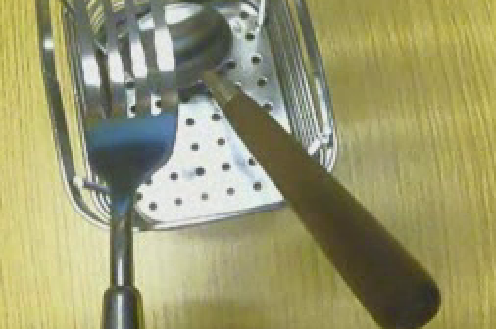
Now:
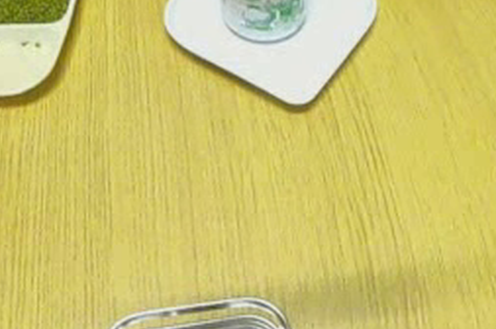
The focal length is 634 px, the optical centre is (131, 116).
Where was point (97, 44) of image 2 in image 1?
out of view
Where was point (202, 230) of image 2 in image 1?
out of view
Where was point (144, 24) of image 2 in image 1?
out of view
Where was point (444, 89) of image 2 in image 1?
out of view
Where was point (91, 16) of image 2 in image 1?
out of view
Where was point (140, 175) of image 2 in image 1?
out of view
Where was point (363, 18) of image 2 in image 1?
out of view
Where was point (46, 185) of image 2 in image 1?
out of view
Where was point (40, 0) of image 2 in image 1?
out of view
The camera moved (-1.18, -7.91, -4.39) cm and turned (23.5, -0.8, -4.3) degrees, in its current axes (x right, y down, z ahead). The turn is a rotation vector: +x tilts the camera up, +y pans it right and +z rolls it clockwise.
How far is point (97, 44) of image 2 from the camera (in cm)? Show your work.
In image 1: out of view, so can't triangulate
Estimated depth ≈ 46.0 cm
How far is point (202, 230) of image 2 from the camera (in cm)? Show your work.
In image 1: out of view, so can't triangulate
Estimated depth ≈ 35.4 cm
